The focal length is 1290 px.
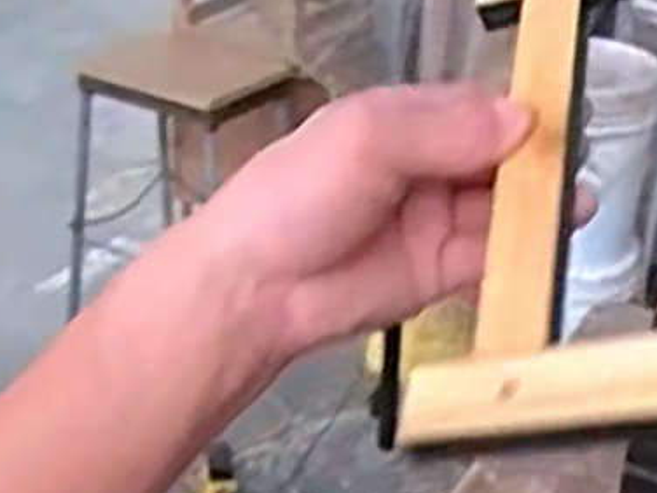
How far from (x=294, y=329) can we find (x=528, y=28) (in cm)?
15.2

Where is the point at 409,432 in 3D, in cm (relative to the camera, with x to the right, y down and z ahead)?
(2.4, 5.6, 38.5)

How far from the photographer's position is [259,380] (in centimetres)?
45.0

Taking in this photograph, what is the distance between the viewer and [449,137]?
17.50 inches

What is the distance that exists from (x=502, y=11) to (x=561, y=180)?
0.115 metres

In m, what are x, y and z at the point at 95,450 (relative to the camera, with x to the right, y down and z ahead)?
(-0.076, 0.066, 0.422)

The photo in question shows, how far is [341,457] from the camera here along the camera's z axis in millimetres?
2682

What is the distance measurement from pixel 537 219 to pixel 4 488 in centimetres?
19.0

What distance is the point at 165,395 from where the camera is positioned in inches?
16.98

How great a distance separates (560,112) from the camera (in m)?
0.458

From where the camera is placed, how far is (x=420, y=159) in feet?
1.427

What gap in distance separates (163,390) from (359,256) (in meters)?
0.081

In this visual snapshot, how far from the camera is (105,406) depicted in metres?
0.425

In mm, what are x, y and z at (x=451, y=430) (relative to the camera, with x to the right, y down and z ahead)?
(37, 55, 382)

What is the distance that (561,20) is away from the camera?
489 millimetres

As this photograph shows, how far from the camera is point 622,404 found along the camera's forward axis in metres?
0.359

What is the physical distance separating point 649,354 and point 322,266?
0.124 meters

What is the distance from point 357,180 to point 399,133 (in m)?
0.023
